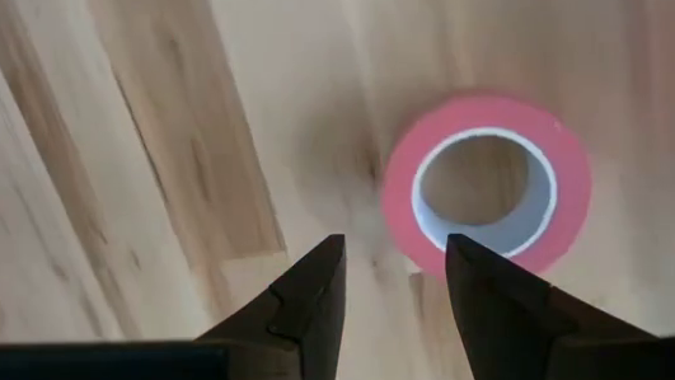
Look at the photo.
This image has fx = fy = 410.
<question>Relative to pixel (x=488, y=365), how far back does the pink tape roll at pixel (x=484, y=188) sit? Use a full sentence.</question>
<answer>In this image, the pink tape roll at pixel (x=484, y=188) is behind pixel (x=488, y=365) by roughly 6.6cm.</answer>
<question>ok so pixel (x=666, y=164) and pixel (x=381, y=325), which one is further away from the camera in this shot
Use a full sentence.</question>
<answer>Of pixel (x=666, y=164) and pixel (x=381, y=325), the one with the larger depth is pixel (x=381, y=325).</answer>
<question>Tell which is farther away: pixel (x=470, y=319) or pixel (x=464, y=184). Use a full sentence.</question>
<answer>Of pixel (x=470, y=319) and pixel (x=464, y=184), the more distant from the viewpoint is pixel (x=464, y=184).</answer>
<question>Estimate depth: pixel (x=50, y=52). Use a full sentence.</question>
<answer>Pixel (x=50, y=52) lies at roughly 15.6cm from the camera.</answer>
